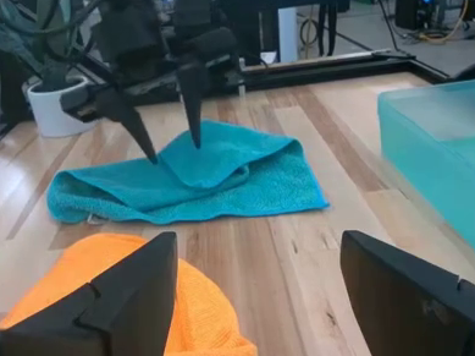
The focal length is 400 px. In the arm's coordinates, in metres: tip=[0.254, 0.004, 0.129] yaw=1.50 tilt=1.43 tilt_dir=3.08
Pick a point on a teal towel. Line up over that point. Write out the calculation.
Teal towel: pixel (242, 176)
Where the gripper would land: below the picture
Gap right in the picture ~ 0.000 m
Gap up in the picture ~ 0.291 m
Picture right, in the arm's axes = (cos(yaw), sin(yaw)) = (cos(1.50), sin(1.50)) = (0.071, 0.997)
Picture up, in the arm's axes = (-sin(yaw), cos(yaw)) = (-0.997, 0.071)
Move = gap right * picture right + gap up * picture up = 0.000 * (0.071, 0.997) + 0.291 * (-0.997, 0.071) = (-0.290, 0.021) m
Goal = tip + move = (0.254, 0.004) + (-0.290, 0.021) = (-0.036, 0.025) m
Distance to move = sqrt((-0.290)**2 + 0.021**2) = 0.291 m
Lined up already (within 0.02 m)? 0.291 >= 0.02, so no
